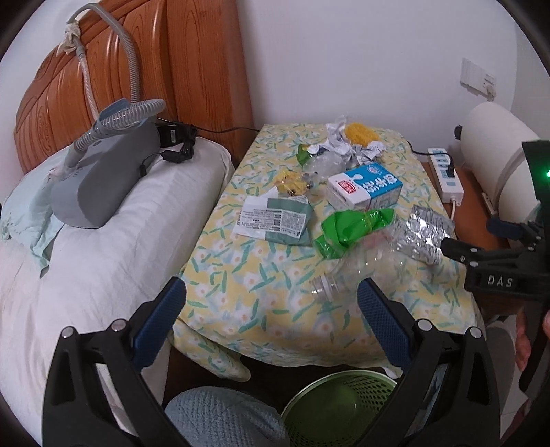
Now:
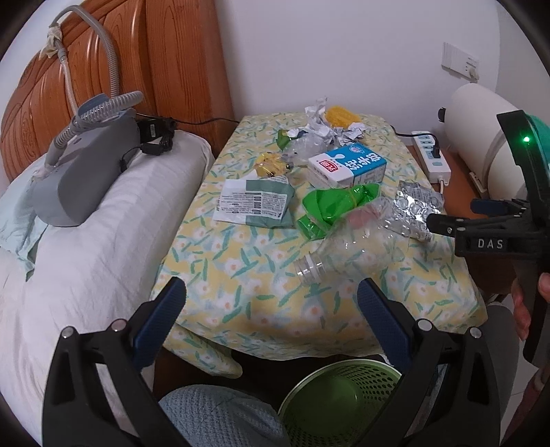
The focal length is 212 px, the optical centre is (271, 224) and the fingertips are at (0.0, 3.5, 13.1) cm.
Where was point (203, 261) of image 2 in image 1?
[222, 273]
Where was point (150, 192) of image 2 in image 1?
[171, 200]
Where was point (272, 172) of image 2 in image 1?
[293, 190]
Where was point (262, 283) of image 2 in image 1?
[278, 299]
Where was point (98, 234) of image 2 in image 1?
[119, 240]
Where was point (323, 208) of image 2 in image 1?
[340, 230]
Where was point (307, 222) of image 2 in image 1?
[324, 242]
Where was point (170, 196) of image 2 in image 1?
[190, 206]
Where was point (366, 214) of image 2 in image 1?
[379, 237]
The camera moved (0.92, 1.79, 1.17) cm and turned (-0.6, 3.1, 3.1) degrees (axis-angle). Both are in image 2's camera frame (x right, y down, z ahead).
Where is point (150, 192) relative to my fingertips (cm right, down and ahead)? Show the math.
Match in image 1: (171, 200)
Lens distortion: too large to triangulate
Depth by eye ≈ 27.3 cm
Right of the camera ≈ -17.8 cm
Down from the camera ≈ -4.7 cm
From the fingertips = (right, down, depth) - fingertips = (-17.8, -4.7, 27.3) - (0.0, 3.5, 13.1) = (-17.8, -8.2, 14.2) cm
Between the fingers? no
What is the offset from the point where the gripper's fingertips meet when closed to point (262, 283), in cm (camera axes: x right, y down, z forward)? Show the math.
Match in image 1: (278, 299)
Lens distortion: too large to triangulate
Depth by eye ≈ 20.9 cm
Right of the camera ≈ -0.9 cm
Down from the camera ≈ 6.0 cm
From the fingertips = (right, down, depth) - fingertips = (-0.9, 6.0, 20.9) - (0.0, 3.5, 13.1) = (-0.9, 2.5, 7.8) cm
Between the fingers? no
